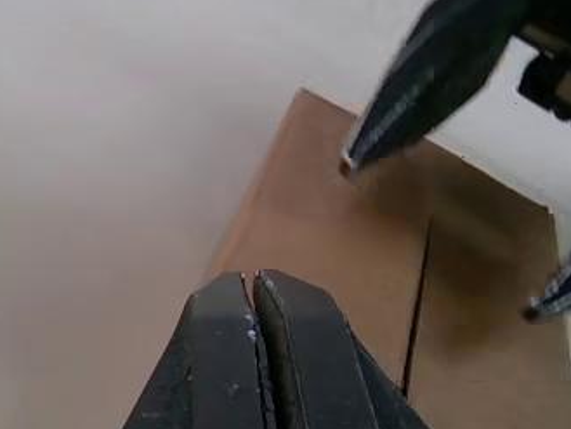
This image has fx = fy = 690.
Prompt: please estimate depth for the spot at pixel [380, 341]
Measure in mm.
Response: Around 118 millimetres

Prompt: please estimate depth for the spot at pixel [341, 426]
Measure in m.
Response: Around 0.063 metres

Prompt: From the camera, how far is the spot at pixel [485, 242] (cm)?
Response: Around 16.0 centimetres

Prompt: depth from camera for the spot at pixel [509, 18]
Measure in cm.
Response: Around 14.7 centimetres

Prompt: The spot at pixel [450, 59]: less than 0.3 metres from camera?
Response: Yes

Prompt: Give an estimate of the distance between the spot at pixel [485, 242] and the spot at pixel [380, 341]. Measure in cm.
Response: Around 5.3 centimetres

